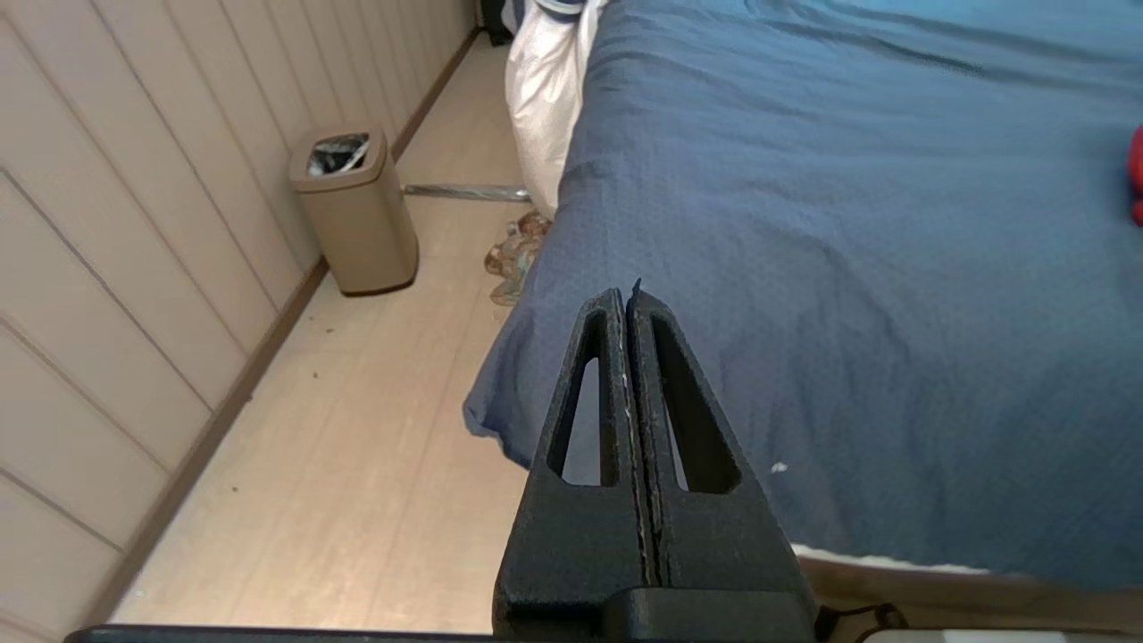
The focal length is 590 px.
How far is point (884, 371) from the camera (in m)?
0.349
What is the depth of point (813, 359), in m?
0.351
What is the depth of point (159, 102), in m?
0.758
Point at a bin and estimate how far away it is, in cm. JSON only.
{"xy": [351, 199], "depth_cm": 94.1}
